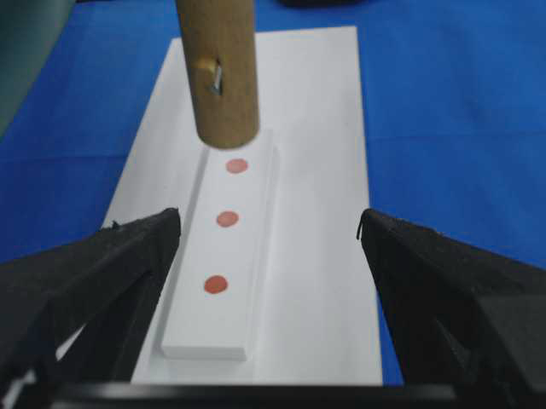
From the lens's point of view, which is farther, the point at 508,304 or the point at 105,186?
the point at 105,186

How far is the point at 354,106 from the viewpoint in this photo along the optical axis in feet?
1.777

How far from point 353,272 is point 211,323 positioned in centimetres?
11.3

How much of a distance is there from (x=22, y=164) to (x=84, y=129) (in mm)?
72

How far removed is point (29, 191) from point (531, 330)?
0.503 meters

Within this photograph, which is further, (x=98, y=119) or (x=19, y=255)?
(x=98, y=119)

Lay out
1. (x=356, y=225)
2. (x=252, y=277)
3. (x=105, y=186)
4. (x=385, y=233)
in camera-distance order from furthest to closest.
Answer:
(x=105, y=186) > (x=356, y=225) > (x=252, y=277) > (x=385, y=233)

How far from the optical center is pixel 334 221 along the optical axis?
442 mm

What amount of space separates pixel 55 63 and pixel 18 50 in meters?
0.053

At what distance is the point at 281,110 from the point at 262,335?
0.254m

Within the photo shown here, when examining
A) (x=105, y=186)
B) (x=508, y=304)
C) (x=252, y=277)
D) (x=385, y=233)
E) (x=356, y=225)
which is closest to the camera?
(x=508, y=304)

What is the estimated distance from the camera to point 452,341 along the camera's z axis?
12.7 centimetres

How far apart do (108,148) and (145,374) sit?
258 mm

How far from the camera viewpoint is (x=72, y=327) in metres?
0.098

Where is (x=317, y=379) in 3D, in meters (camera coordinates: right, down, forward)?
(0.035, 0.116, 0.353)

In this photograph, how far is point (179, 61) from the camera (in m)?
0.638

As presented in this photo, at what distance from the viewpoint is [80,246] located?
0.122 metres

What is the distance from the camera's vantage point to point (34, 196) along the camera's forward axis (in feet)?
1.666

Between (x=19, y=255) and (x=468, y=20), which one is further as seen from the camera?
(x=468, y=20)

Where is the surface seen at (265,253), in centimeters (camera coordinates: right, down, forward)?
(0.2, 4.1, 42.3)

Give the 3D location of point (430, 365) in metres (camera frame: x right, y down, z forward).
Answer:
(0.038, 0.037, 0.124)

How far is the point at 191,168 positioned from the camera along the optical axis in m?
0.506

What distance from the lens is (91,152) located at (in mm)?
543
